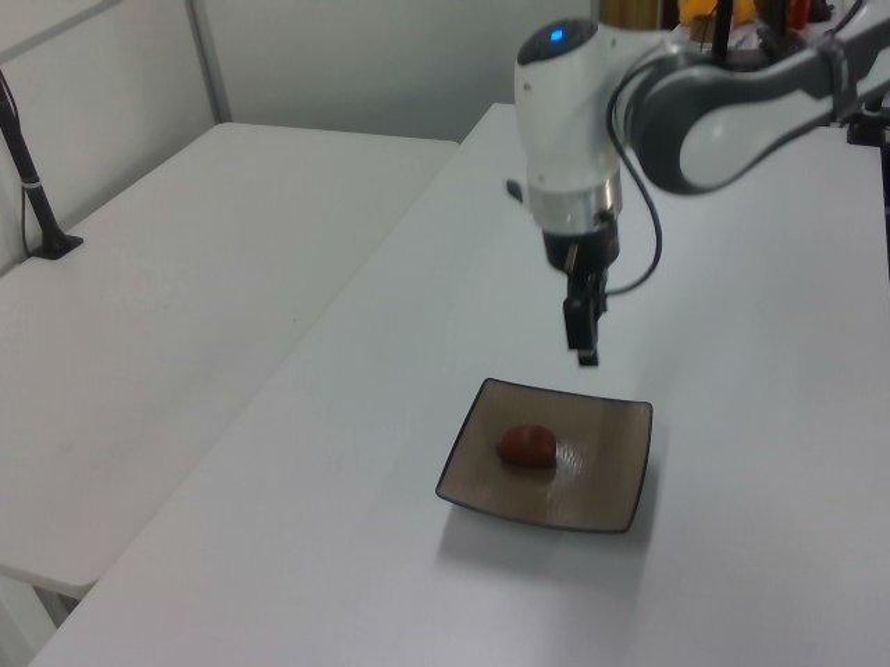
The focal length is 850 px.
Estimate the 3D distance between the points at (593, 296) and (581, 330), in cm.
4.2
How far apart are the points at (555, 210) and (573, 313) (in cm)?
10.8
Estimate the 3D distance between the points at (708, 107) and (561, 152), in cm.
13.7
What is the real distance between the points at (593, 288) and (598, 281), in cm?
1.1
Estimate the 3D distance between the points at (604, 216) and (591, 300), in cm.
10.8
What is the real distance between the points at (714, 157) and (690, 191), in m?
0.04
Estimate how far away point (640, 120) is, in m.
0.70
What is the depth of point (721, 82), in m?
0.67
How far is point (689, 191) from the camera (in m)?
0.70
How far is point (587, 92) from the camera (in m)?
0.71
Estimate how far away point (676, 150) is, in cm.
66.9
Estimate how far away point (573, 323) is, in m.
0.84
